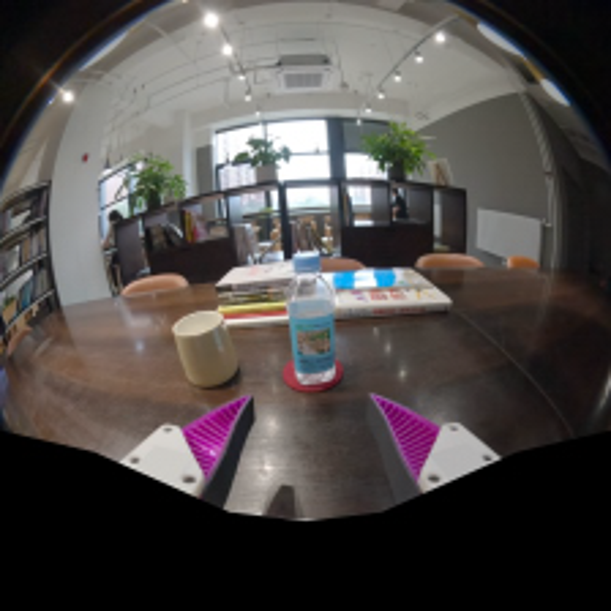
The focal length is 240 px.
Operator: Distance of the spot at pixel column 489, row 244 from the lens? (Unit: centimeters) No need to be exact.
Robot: Somewhere near 292 centimeters.
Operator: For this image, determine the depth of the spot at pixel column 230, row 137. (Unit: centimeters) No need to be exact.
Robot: 499 centimeters from the camera.
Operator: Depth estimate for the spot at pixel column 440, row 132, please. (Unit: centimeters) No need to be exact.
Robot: I'd say 335 centimeters.
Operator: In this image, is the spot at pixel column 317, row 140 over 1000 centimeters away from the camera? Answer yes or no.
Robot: No
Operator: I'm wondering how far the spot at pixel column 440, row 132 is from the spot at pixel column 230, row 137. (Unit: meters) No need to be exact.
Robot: Roughly 5.21 meters.
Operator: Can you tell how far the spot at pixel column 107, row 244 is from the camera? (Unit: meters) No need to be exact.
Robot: About 2.32 meters from the camera.
